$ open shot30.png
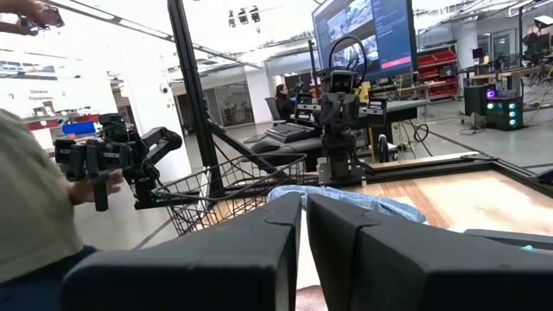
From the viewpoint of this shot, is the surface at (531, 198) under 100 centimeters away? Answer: Yes
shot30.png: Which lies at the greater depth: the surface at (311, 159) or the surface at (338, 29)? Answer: The surface at (338, 29)
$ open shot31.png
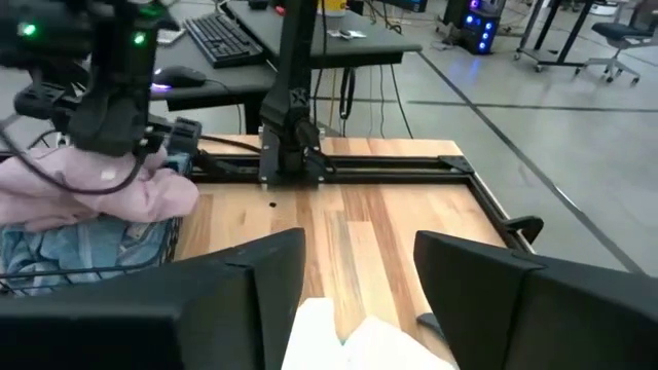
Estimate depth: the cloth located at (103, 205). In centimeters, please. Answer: ~36.2 centimeters
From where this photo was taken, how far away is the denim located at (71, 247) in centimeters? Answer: ~39.0 centimeters
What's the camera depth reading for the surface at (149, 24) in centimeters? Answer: ~33.0 centimeters
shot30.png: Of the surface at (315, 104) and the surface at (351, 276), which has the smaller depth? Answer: The surface at (351, 276)
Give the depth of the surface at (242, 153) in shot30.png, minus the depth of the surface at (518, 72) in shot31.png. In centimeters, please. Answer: -331.1 centimeters
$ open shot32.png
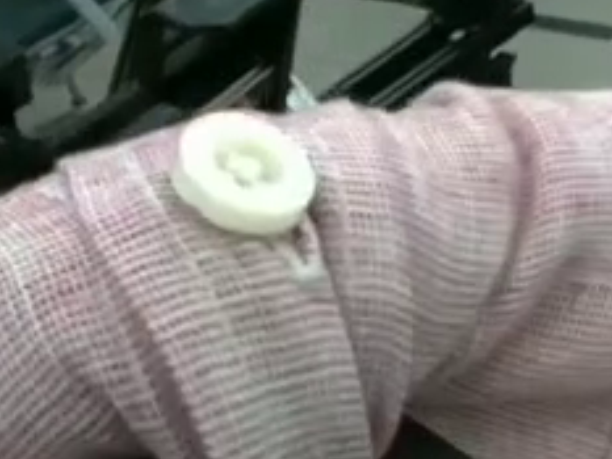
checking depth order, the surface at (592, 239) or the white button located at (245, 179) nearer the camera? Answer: The white button located at (245, 179)
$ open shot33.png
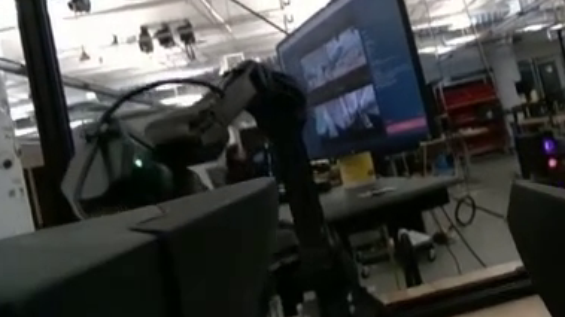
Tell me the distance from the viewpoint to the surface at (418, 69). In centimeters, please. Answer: ~105.0 centimeters
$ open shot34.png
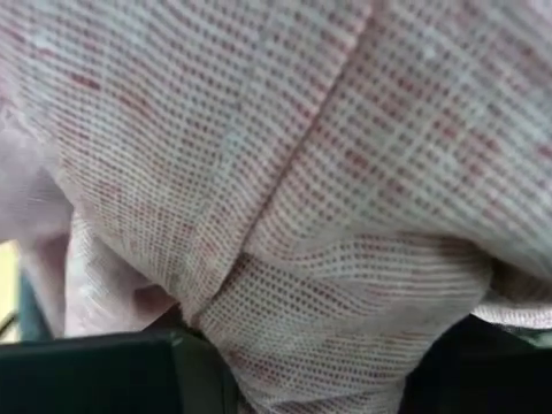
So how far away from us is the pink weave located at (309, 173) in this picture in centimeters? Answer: ~5.8 centimeters
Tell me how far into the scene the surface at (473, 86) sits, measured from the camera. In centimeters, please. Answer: ~5.1 centimeters
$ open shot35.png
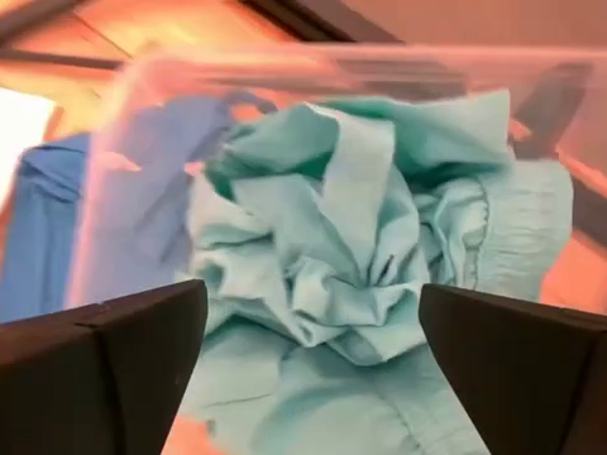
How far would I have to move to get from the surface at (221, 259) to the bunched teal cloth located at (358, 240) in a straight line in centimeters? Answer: ~6.4 centimeters
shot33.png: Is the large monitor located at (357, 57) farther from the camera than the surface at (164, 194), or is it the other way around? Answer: The large monitor located at (357, 57)
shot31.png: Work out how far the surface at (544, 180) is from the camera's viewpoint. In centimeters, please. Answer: ~236.6 centimeters
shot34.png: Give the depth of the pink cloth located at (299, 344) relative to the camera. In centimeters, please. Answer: ~6.3 centimeters
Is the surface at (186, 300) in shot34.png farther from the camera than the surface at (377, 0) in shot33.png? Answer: No
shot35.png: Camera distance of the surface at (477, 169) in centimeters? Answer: ~20.6 centimeters
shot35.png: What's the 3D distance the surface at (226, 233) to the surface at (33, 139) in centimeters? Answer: ~23.7 centimeters
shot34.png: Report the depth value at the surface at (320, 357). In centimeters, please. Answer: ~6.4 centimeters
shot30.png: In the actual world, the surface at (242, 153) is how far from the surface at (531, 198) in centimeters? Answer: ~67.7 centimeters
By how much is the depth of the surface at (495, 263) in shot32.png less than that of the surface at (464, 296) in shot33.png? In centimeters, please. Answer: 70.7 centimeters
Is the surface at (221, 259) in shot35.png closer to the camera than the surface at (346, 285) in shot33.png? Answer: Yes
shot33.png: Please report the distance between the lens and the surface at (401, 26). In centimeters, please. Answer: ~106.1 centimeters
